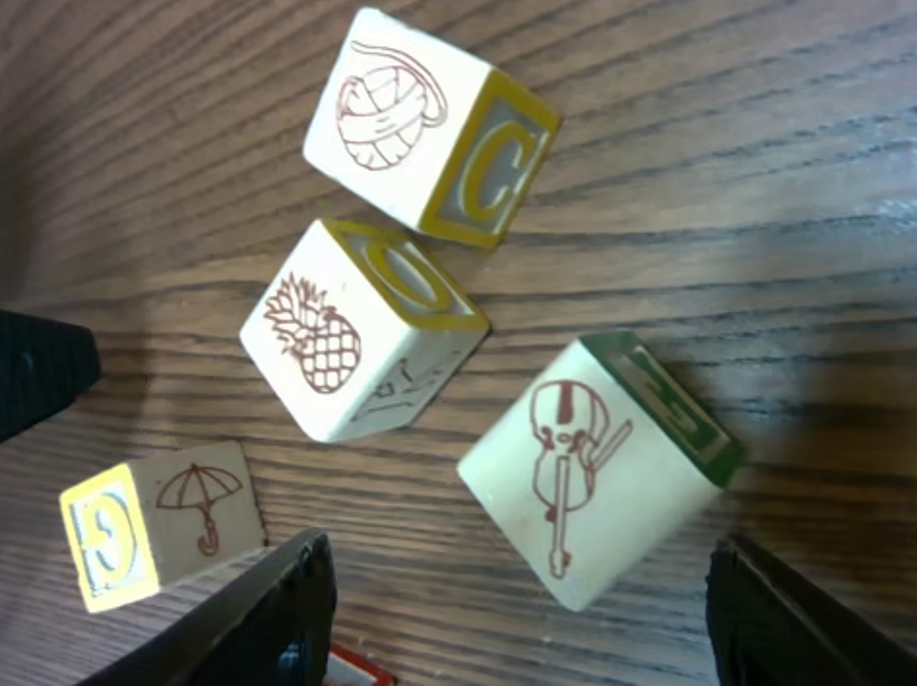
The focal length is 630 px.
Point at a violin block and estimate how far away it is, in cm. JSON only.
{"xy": [607, 456], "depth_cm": 9.0}
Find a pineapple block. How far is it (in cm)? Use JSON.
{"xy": [361, 334], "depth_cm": 10.9}
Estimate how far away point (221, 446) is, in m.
0.160
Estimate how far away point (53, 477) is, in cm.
20.4
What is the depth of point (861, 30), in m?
0.101
